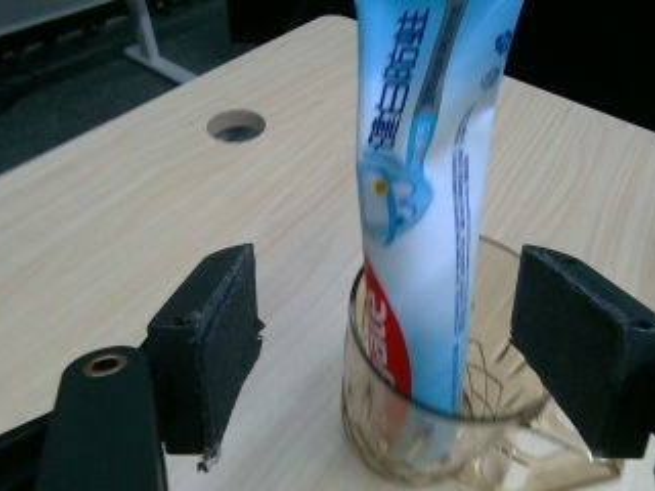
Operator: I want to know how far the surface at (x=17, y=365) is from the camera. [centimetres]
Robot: 24
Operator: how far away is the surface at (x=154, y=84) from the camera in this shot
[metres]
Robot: 1.64
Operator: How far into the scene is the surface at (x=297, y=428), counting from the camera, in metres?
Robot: 0.22
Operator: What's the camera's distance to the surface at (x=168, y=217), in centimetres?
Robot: 31
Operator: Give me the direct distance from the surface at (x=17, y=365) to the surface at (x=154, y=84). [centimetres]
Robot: 162
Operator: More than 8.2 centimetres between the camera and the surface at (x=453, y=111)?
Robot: yes
